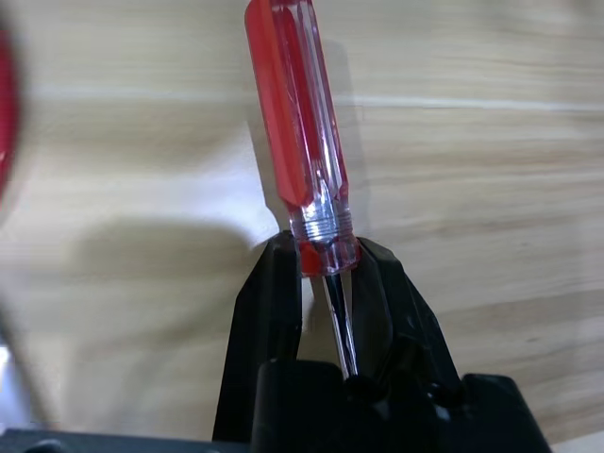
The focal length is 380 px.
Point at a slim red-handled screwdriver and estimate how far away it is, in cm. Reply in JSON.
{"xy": [296, 104], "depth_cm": 10.3}
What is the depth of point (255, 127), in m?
0.133
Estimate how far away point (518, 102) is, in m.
0.152
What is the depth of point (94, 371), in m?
0.115
